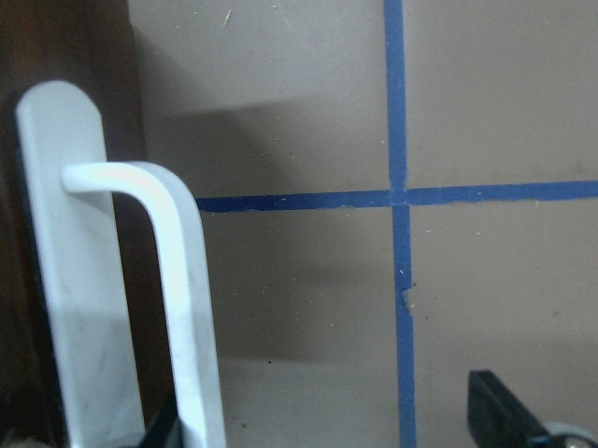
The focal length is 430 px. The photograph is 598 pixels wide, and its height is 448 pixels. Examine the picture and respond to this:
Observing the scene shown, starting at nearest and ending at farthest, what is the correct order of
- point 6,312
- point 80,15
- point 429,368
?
point 6,312, point 80,15, point 429,368

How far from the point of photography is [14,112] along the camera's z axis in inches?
4.78

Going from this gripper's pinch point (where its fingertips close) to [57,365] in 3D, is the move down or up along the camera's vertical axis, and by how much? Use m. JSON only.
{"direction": "up", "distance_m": 0.019}

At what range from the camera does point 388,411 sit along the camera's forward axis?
0.270 m

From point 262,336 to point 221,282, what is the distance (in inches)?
1.74

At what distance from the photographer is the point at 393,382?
0.267 meters

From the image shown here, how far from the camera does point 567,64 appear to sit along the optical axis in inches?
8.70

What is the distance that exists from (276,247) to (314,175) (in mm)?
52

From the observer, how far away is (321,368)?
0.277 metres

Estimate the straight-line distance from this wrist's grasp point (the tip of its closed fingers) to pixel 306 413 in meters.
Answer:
0.141

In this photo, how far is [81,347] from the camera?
126mm

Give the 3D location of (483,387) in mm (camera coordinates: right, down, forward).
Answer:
(55, 51, 132)

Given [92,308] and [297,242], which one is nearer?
[92,308]

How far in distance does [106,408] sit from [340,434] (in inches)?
7.43

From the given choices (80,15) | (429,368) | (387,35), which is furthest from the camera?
(429,368)

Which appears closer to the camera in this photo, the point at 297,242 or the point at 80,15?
the point at 80,15

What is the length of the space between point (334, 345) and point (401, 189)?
10.6cm

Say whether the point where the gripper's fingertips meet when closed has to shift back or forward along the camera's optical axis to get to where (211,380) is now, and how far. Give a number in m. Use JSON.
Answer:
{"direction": "back", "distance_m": 0.035}

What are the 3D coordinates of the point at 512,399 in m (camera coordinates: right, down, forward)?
(0.059, 0.051, 0.122)

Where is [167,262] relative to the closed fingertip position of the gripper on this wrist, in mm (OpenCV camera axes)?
(-49, -48, -39)

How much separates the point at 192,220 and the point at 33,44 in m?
0.074

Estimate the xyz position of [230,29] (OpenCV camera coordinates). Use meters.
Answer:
(-0.045, -0.116, 0.260)

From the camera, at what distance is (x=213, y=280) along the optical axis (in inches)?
11.25

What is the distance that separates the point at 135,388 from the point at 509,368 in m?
0.207

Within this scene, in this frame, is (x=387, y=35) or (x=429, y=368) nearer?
(x=387, y=35)

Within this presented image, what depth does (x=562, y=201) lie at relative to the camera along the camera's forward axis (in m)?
0.231

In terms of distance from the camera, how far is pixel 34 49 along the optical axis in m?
0.131
